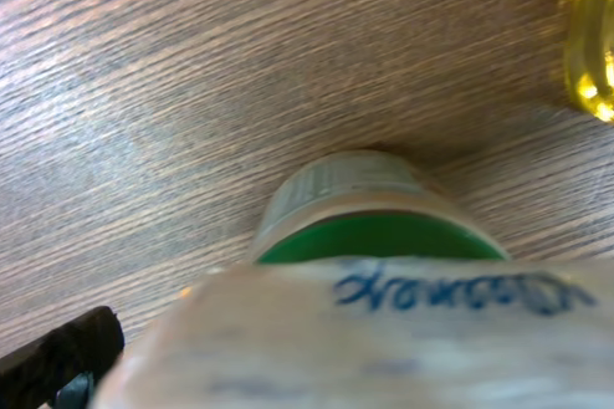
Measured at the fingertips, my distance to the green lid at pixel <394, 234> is 1.3 in.
